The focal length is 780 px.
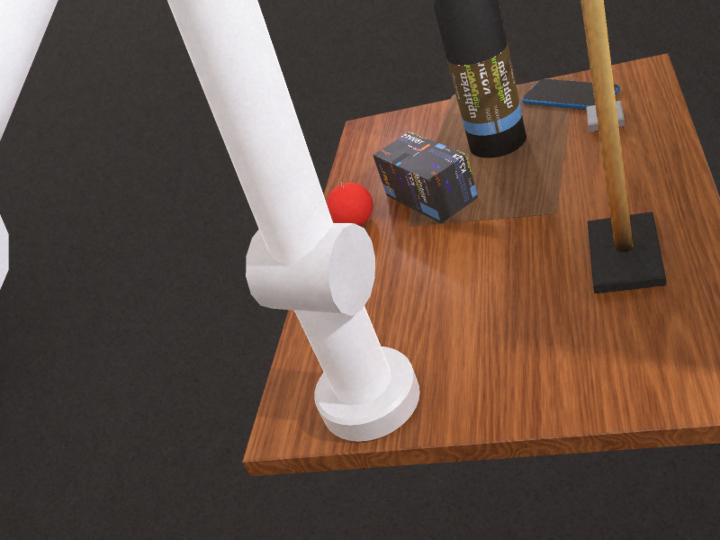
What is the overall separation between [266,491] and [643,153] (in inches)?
42.01

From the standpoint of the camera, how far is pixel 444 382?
0.86 m

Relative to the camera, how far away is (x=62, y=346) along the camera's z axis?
236.4 cm

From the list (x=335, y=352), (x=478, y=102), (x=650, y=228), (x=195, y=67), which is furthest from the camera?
(x=478, y=102)

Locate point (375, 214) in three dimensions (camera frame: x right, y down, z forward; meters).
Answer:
(0.023, -0.082, 1.158)

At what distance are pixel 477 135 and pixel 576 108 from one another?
174mm

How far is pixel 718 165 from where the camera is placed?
6.819 ft

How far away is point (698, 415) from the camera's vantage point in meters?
0.73

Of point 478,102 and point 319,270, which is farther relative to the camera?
point 478,102

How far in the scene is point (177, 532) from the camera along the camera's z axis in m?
1.68

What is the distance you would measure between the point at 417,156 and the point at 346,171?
0.680ft

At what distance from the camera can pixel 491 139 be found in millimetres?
1159

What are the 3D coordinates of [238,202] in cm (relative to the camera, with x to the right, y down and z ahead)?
(-42.2, -23.2, 271.3)

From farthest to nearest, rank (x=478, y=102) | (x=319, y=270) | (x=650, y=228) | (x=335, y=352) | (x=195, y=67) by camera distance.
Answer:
1. (x=478, y=102)
2. (x=650, y=228)
3. (x=335, y=352)
4. (x=319, y=270)
5. (x=195, y=67)

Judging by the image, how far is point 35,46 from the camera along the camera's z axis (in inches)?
17.81

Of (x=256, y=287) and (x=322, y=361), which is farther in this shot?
(x=322, y=361)

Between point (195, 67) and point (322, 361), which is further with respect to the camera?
point (322, 361)

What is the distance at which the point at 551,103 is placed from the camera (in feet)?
4.06

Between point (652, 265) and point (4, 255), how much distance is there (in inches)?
27.34

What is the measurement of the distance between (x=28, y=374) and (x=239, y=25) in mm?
1981

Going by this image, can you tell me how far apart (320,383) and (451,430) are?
155 millimetres

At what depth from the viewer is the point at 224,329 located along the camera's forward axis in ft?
7.16

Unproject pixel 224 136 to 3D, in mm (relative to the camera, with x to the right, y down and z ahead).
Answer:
(-114, -112, 658)
